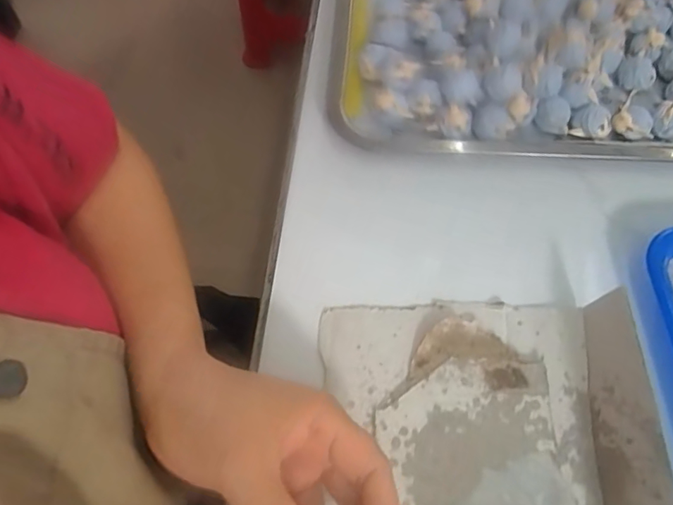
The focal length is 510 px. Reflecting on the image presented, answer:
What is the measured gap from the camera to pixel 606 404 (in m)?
0.272

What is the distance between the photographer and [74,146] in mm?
293

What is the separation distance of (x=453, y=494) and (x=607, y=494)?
8.2 centimetres

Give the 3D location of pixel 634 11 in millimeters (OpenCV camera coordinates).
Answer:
(243, -196, 370)

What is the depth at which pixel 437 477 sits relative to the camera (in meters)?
0.279

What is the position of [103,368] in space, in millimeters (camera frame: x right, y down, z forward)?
(-100, 50, 242)

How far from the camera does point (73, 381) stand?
226 mm

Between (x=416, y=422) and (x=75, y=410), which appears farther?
(x=416, y=422)

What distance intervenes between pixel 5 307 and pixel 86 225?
0.378ft

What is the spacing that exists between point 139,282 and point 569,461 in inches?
10.23

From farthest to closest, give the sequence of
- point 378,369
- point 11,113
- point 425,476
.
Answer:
point 378,369 → point 425,476 → point 11,113

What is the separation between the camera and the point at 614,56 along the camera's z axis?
1.228ft

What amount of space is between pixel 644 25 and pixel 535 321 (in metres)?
0.273

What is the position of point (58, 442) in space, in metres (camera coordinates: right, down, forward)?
(-0.105, 0.072, 0.217)

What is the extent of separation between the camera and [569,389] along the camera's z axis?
292 mm

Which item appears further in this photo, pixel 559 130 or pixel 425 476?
pixel 559 130

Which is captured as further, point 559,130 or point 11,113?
point 559,130

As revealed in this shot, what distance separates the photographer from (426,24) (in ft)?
1.293

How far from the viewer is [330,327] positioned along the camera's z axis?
323mm

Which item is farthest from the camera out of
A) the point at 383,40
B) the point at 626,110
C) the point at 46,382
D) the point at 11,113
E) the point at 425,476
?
the point at 383,40

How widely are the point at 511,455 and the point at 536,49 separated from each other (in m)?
0.299

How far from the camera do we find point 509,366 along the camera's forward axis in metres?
0.297
